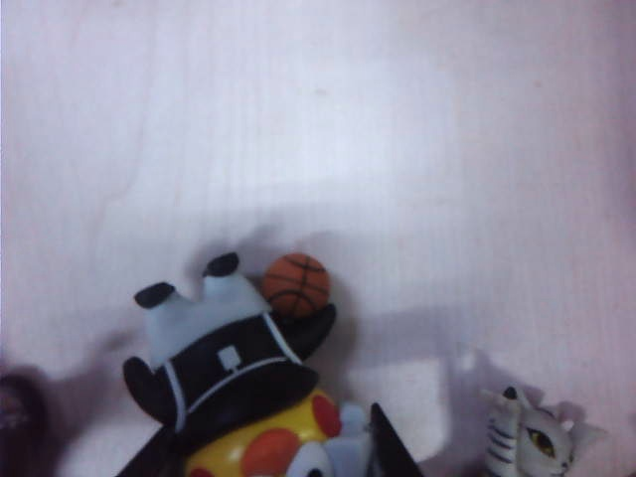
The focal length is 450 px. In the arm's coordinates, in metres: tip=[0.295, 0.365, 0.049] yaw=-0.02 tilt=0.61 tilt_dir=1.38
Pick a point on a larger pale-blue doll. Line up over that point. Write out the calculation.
Larger pale-blue doll: pixel (234, 368)
Where the gripper would land: (281, 412)
Offset right in the image ≈ -0.009 m
Offset up in the image ≈ 0.012 m
Image right, in the arm's axes = (cos(yaw), sin(yaw)) = (cos(-0.02), sin(-0.02)) = (1.000, -0.020)
Image up, in the arm's axes = (-sin(yaw), cos(yaw)) = (0.020, 1.000)
Move = offset right × image right + offset up × image up = -0.009 × (1.000, -0.020) + 0.012 × (0.020, 1.000) = (-0.009, 0.012) m
Target = tip + move = (0.295, 0.365) + (-0.009, 0.012) = (0.286, 0.377) m
Length of the move = √((-0.009)² + 0.012²) = 0.015 m
Already lined up (within 0.02 m)? 0.015 < 0.02, so yes
